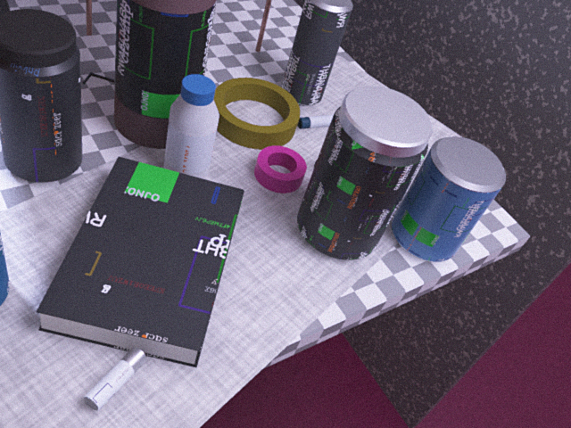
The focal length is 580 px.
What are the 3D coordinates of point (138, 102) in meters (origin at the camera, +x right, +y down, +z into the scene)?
(-0.143, -0.109, 0.569)

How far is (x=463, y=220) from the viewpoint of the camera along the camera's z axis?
541mm

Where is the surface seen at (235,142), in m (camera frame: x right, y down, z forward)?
(-0.054, -0.079, 0.643)

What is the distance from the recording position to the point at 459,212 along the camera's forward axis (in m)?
0.53

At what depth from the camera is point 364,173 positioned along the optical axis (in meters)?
0.48

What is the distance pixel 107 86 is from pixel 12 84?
0.20 metres

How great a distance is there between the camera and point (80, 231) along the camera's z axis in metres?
0.48

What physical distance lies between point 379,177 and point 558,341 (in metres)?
1.28

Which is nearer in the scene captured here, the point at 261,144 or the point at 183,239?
the point at 183,239

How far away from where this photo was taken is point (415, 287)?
565 millimetres

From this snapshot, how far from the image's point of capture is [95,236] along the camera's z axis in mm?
484

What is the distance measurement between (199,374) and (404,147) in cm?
23.9

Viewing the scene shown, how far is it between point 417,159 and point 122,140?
306 mm

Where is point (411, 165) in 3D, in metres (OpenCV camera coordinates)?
(0.104, -0.040, 0.478)

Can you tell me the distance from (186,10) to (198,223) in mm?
184

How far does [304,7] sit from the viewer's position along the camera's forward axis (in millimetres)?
645

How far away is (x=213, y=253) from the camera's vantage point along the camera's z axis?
0.50m

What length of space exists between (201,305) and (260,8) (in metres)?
0.55

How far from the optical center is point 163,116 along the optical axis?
58.0cm
